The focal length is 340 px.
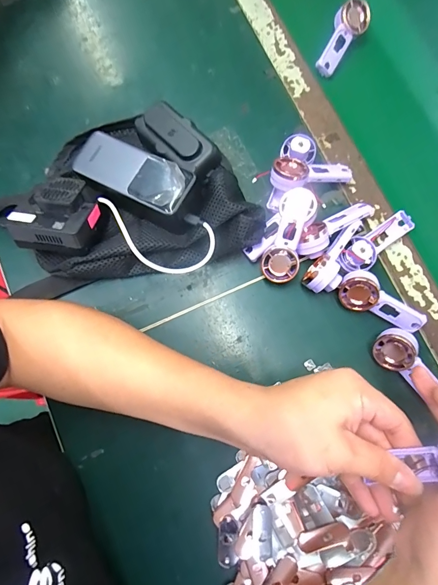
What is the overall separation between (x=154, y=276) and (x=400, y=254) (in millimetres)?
284

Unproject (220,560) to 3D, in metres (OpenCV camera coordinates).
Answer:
(0.002, 0.262, 0.319)

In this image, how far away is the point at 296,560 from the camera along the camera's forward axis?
0.309 meters

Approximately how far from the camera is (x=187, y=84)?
0.438 meters

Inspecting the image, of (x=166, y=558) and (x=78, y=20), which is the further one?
(x=78, y=20)

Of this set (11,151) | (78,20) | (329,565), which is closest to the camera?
(329,565)

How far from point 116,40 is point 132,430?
1.602 feet

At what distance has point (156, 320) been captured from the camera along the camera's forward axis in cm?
37.9

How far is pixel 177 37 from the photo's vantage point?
45.8 cm

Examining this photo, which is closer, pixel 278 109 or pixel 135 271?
pixel 135 271

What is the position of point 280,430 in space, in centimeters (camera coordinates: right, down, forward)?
(4.5, 10.0, 23.8)

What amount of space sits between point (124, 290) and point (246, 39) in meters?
0.370

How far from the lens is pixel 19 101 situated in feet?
1.400

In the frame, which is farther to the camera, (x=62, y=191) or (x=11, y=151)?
(x=11, y=151)

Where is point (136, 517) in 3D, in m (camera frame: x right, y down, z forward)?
(-0.082, 0.227, 0.332)

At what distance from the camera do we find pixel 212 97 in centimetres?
43.9

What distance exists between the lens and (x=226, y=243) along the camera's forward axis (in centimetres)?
36.7

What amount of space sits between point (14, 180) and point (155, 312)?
0.235m

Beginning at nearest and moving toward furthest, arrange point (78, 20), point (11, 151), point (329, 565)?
point (329, 565)
point (11, 151)
point (78, 20)

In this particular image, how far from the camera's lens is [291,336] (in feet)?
1.229

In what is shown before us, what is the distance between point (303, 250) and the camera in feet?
1.186

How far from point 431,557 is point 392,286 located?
251 millimetres

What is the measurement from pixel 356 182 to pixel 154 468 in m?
0.394
